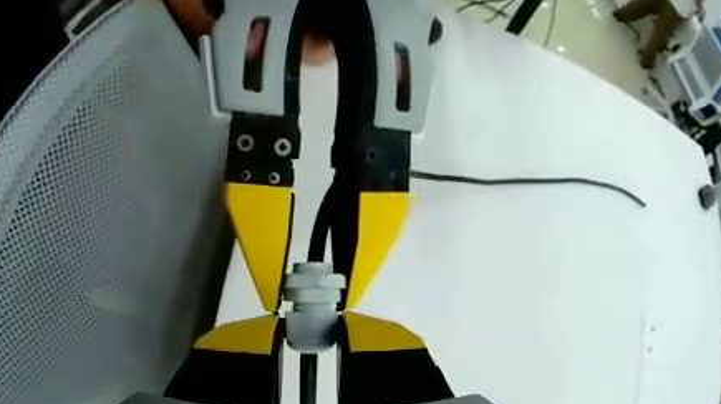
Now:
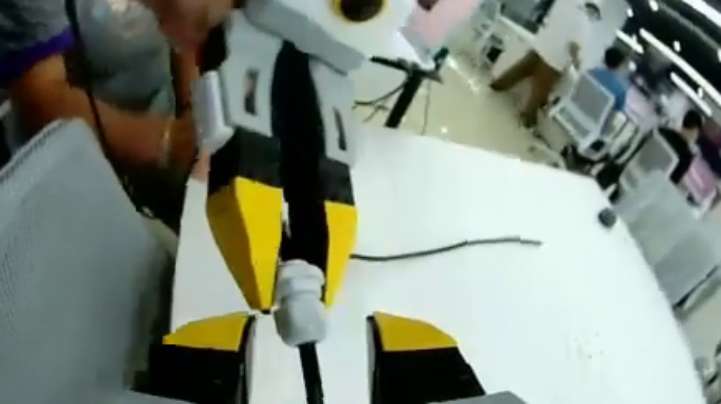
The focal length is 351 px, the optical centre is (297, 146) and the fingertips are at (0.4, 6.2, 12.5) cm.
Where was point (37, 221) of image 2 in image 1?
[79, 130]
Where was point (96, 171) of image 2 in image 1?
[160, 52]
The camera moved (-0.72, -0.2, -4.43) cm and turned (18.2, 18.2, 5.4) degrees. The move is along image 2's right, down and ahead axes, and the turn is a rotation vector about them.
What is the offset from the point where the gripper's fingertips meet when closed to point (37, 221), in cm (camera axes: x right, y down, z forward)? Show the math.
Same point in image 1: (79, 130)
Lens distortion: too large to triangulate
Estimated depth ≈ 19.6 cm
Right of the camera ≈ -18.6 cm
Down from the camera ≈ 5.3 cm
From the fingertips = (right, down, depth) − fingertips = (-18.6, 5.3, 19.6) − (0.4, 6.2, 12.5) = (-19.0, -0.9, 7.1) cm
Between the fingers? no
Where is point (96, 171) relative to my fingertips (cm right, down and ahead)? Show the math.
Same point in image 1: (160, 52)
Lens distortion: too large to triangulate
Estimated depth ≈ 26.5 cm
Right of the camera ≈ -17.2 cm
Down from the camera ≈ 2.1 cm
From the fingertips = (right, down, depth) − fingertips = (-17.2, 2.1, 26.5) − (0.4, 6.2, 12.5) = (-17.6, -4.1, 14.0) cm
Between the fingers? no
